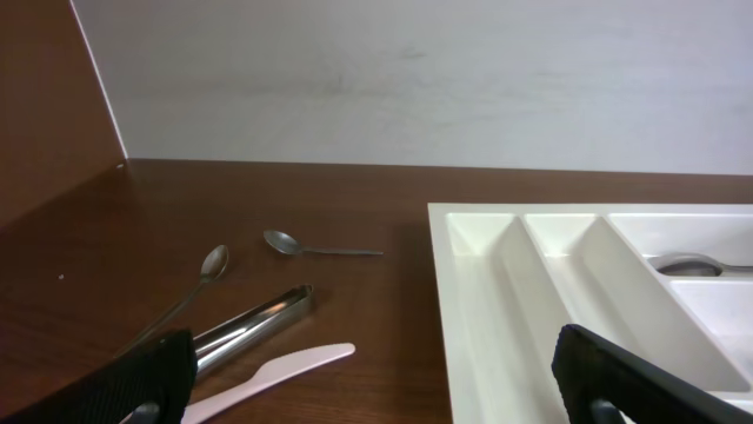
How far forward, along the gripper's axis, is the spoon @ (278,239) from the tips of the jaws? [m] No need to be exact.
0.29 metres
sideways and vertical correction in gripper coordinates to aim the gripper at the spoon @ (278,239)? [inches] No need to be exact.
4 inches to the left and 5 inches down
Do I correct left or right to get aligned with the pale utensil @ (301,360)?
left
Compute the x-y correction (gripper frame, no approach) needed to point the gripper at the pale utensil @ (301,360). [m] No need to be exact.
0.06 metres to the left and 0.16 metres down
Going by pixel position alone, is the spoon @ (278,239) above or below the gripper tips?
above
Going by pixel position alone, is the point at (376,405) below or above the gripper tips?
below
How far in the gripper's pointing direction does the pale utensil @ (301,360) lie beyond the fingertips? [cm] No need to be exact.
14 centimetres
